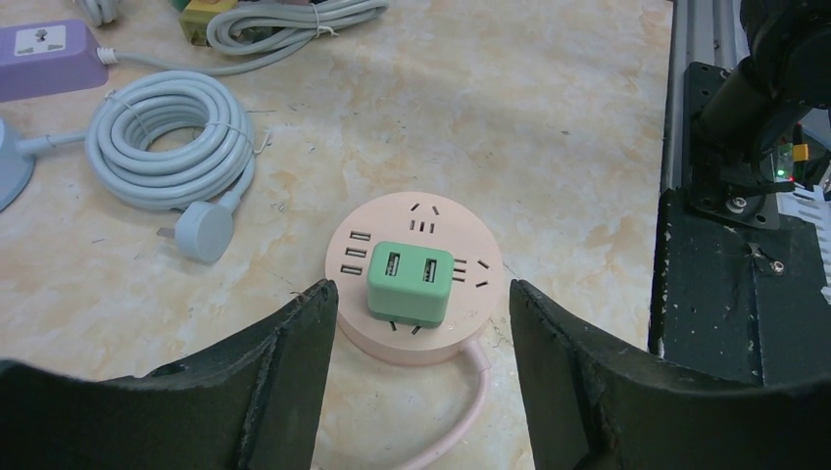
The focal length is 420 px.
To push the purple power strip toward the gripper, which side of it should your hand go on, right or left, as seen from the camera?
Answer:
Left
If I tell a helper to swap the purple power strip with the green plug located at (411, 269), in which direction would they carry the green plug across the image, right or left?
Answer:
Left
Suppose a depth sensor's output is colored so far things are bright and near things are dark. Which of the purple power strip or the green plug shows up darker?
Answer:
The green plug
At a constant speed, which of the green plug or the purple power strip would the camera reach later if heading straight for it?
Answer:
The purple power strip
Sorting by position in the frame with the lowest in the image listed first, which of the purple power strip or the green plug comes first?
Answer:
The green plug
